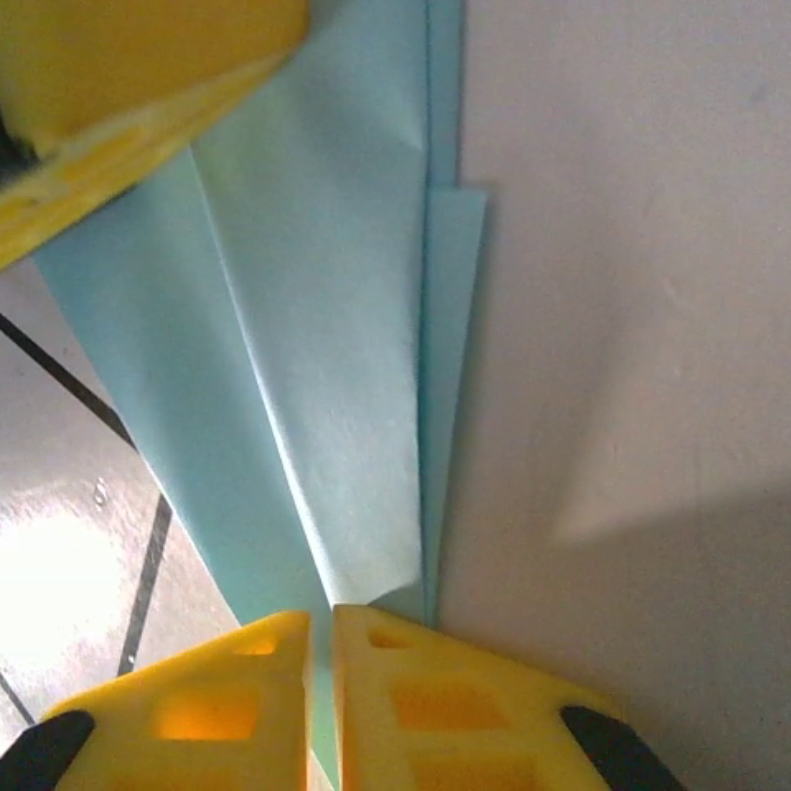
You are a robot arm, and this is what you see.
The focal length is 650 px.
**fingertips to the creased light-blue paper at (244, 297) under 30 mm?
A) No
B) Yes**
A) No

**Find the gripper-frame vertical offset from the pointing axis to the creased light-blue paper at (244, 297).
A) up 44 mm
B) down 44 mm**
A) up 44 mm

